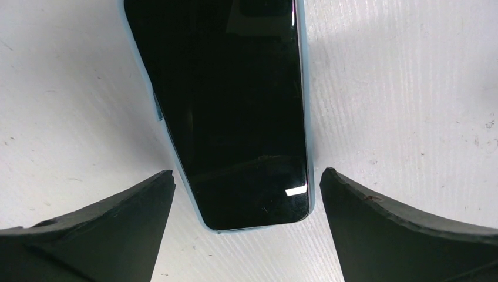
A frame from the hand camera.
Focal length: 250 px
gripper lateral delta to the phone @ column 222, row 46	left by 1.2 centimeters
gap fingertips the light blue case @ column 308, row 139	4.2 centimeters
